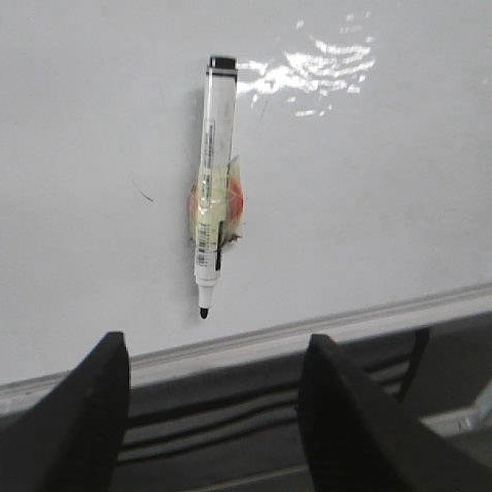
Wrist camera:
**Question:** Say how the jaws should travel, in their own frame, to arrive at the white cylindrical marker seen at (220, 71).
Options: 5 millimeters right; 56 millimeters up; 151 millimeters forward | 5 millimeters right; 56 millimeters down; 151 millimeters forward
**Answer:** 5 millimeters right; 56 millimeters up; 151 millimeters forward

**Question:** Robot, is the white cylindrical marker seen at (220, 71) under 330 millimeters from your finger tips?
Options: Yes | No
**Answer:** Yes

